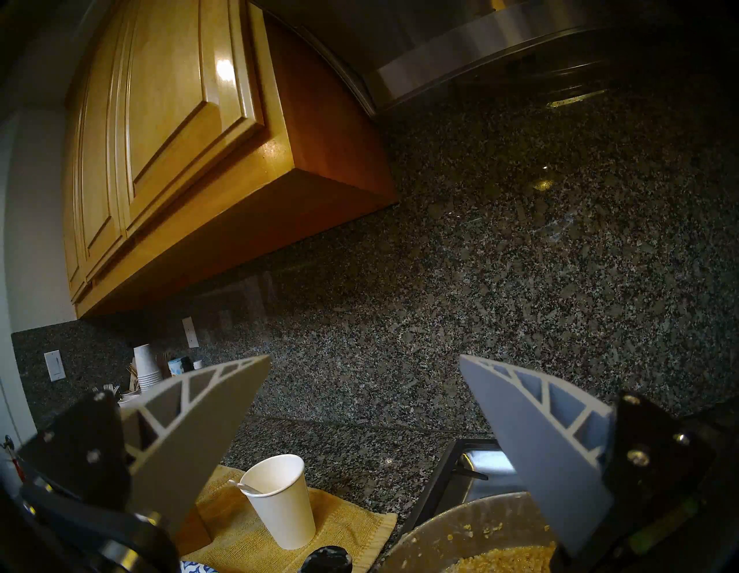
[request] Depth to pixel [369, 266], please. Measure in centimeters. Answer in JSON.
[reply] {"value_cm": 56.8}
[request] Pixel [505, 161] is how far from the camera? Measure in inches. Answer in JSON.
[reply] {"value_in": 16.6}
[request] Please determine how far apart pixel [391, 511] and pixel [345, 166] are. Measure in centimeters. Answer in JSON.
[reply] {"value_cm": 48.8}
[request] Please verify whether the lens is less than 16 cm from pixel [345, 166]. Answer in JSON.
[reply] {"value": false}
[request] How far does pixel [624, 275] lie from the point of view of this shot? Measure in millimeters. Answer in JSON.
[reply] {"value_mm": 359}
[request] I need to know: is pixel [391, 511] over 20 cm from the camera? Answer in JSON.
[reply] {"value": true}
